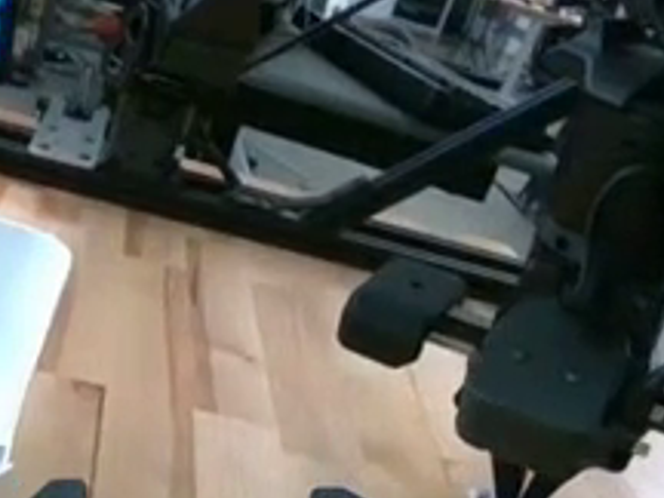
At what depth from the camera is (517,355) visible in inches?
14.35

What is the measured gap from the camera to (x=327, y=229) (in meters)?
0.809

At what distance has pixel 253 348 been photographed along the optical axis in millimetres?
613

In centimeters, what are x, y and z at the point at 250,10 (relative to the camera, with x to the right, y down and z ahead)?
(-5.9, -16.2, 70.5)

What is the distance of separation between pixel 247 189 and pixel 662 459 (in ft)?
1.210

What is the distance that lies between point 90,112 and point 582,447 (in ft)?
2.057

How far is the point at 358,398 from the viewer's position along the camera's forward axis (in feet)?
1.979

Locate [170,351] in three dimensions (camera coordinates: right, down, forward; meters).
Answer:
(-0.094, 0.060, 0.572)

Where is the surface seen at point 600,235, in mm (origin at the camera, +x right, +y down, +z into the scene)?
(89, -3, 371)

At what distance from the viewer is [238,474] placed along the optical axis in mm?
485

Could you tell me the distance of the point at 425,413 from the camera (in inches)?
24.31

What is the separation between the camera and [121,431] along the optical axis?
482 mm

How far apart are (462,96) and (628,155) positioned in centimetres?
74.1

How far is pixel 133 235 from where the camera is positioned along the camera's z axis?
0.698m

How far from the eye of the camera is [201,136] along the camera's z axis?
83.2 centimetres

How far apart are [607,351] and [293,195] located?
0.514 metres
